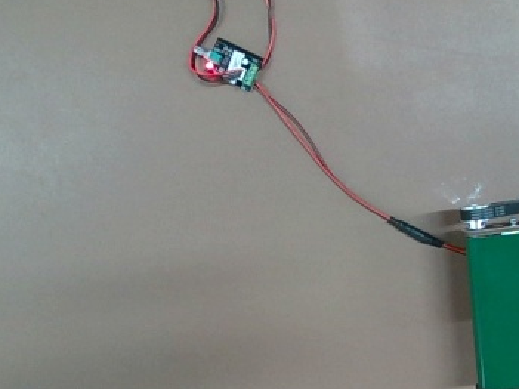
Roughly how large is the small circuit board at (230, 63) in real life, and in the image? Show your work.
Real size ~ 5.1 cm
Opposite edges: (208, 52), (256, 76)
Apparent size = sqrt((256 - 208)**2 + (76 - 52)**2) = 54 px
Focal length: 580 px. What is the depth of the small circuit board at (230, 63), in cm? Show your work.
Depth = focal length * real size / apparent size = 580 * 5.1 / 54 = 54.8 cm
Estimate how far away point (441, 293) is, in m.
0.60
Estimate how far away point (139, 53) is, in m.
0.56
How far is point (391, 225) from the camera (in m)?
0.59
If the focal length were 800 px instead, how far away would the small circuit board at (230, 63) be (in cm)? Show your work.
Depth = focal length * real size / apparent size = 800 * 5.1 / 54 = 75.6 cm
